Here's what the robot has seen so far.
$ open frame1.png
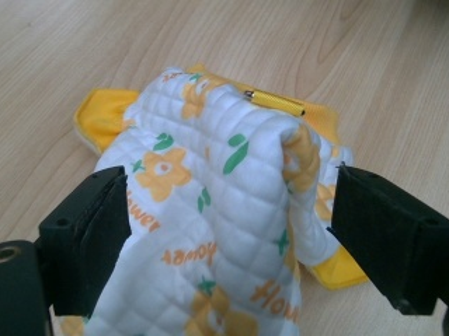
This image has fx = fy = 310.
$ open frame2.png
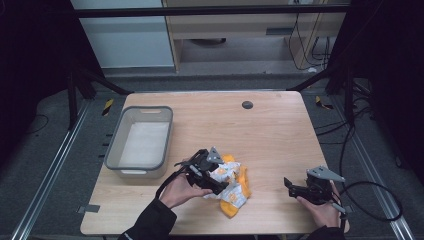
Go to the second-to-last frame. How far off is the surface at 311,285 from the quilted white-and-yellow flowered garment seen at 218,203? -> ~4.2 in
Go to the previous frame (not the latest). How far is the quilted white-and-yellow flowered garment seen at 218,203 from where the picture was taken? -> ~4.3 in
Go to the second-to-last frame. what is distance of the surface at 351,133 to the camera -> ~8.6 in
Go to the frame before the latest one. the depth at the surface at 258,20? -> ~9.6 in
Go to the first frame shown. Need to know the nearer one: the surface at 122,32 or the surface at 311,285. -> The surface at 311,285
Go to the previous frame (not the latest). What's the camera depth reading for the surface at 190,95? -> ~6.0 in
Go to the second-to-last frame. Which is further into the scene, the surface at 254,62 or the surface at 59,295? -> The surface at 254,62
